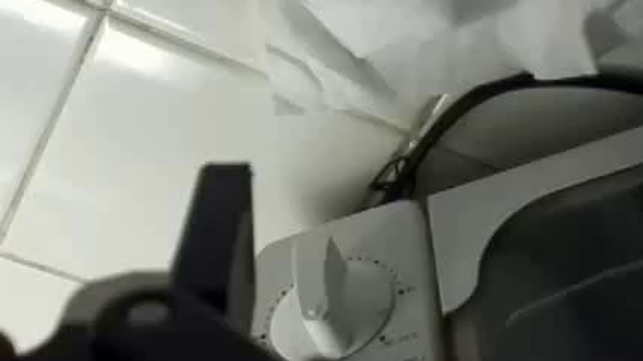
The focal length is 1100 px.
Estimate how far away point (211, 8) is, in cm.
34.0
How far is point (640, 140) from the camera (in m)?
0.356
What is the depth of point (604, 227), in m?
0.350
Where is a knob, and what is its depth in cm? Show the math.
Location: (333, 309)
Edges: (286, 292), (386, 320)
Apparent size = sqrt((386 - 286)^2 + (320 - 292)^2) = 104 px
Actual size: about 3.0 cm
Depth = focal length * actual size / apparent size = 1100 * 3.0 / 104 = 31.7 cm
